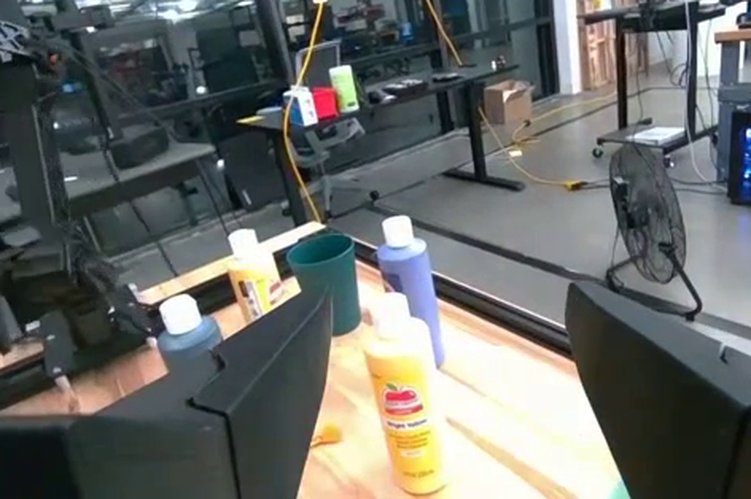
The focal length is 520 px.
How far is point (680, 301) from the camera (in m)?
1.945
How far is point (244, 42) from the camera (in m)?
3.915
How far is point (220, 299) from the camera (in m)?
0.752
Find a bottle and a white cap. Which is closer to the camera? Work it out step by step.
Bottle: at (396, 342), depth ≈ 36.1 cm
White cap: at (178, 309), depth ≈ 42.0 cm
Comparison: 36.1 < 42.0
Closer to the camera: bottle
